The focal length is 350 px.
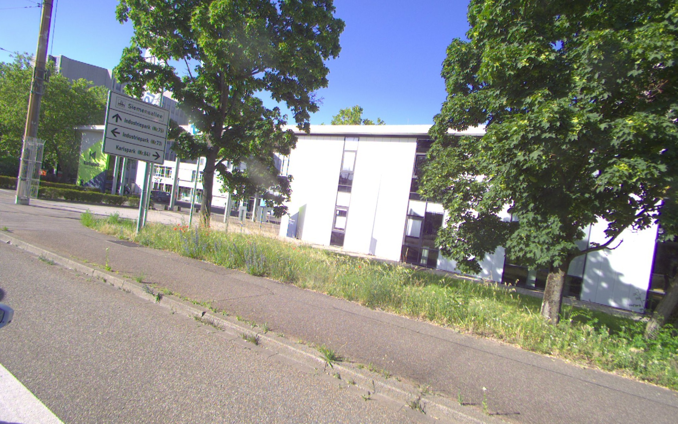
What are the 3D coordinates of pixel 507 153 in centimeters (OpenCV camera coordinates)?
(246, -96, 513)

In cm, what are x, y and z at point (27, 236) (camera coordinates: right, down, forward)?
(-783, 37, 872)

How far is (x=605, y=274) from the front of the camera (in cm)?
1669

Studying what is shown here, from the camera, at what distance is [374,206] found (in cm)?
2331

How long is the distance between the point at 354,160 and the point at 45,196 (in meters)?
23.1

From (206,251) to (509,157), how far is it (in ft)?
24.2

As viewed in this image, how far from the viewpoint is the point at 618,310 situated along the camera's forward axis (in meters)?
15.8

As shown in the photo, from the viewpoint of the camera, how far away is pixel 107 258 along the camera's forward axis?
7.37 meters

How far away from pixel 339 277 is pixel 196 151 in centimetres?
928

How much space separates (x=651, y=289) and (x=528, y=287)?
4.97 metres

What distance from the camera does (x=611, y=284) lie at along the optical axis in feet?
54.4

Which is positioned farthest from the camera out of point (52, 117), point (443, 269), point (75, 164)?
point (75, 164)

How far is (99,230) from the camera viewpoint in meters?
12.0

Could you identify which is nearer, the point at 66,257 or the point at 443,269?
the point at 66,257

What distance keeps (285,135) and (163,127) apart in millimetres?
4036

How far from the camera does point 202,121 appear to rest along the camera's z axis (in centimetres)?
1391

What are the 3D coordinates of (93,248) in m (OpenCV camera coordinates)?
(-6.01, 0.63, 8.46)

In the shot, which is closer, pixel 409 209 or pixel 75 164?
pixel 409 209

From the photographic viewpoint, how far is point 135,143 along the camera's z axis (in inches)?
432

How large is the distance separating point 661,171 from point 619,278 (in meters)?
15.3

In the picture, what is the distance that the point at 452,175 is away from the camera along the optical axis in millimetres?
9620

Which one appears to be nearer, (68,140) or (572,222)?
(572,222)

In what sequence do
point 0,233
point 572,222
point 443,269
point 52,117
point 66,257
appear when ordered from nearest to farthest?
point 66,257 → point 572,222 → point 0,233 → point 443,269 → point 52,117
